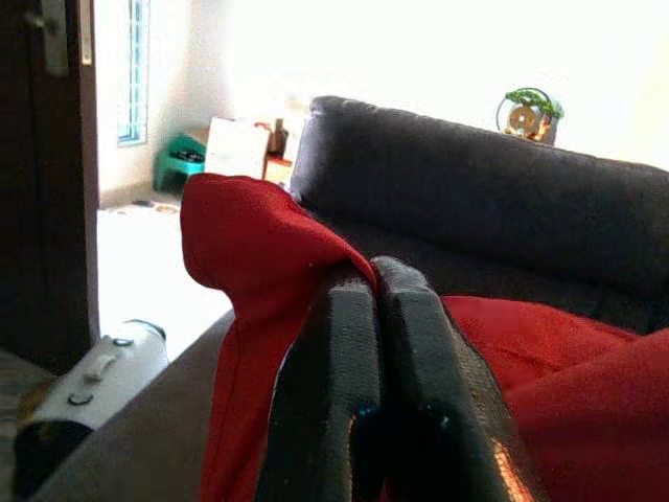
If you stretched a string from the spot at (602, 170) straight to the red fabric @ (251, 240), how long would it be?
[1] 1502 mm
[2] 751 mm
2
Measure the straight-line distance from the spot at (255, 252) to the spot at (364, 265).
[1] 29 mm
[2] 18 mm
1
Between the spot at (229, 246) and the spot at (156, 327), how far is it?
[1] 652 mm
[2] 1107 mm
2
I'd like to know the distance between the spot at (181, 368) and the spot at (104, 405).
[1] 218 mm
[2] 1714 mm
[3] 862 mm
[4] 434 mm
4
